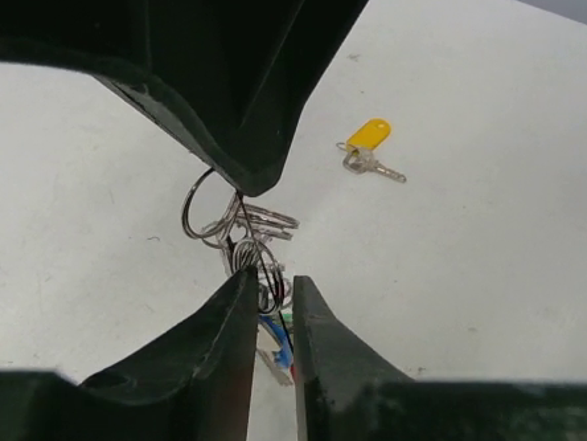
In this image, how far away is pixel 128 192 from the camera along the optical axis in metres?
0.423

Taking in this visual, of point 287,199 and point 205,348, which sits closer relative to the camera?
point 205,348

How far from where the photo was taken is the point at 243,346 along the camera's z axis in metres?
0.115

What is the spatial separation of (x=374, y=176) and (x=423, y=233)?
0.064 metres

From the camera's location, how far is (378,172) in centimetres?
42.8

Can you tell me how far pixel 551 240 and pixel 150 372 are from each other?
0.376 m

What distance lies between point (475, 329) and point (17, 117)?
434 mm

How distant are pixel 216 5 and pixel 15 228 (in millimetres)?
376

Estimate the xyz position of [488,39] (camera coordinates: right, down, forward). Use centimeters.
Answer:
(19.7, -18.3, 52.4)

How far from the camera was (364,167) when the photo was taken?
42.9cm

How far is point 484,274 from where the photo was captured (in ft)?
1.219

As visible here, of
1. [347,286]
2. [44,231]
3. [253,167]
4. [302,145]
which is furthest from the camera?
[302,145]

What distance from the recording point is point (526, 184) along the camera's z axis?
416mm

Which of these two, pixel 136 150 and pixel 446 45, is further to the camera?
pixel 446 45

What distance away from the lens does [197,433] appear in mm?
65

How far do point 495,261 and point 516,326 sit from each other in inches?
1.98

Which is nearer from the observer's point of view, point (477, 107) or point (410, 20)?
point (477, 107)

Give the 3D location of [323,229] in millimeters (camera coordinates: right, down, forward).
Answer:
(23, 7, 397)

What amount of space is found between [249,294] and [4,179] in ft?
1.266

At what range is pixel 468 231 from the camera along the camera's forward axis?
39.3 cm

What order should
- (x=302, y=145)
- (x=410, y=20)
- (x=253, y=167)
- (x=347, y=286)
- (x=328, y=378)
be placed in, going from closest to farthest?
1. (x=328, y=378)
2. (x=253, y=167)
3. (x=347, y=286)
4. (x=302, y=145)
5. (x=410, y=20)

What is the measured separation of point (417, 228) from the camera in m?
0.396

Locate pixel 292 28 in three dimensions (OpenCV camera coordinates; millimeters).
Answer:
(0, -44, 120)
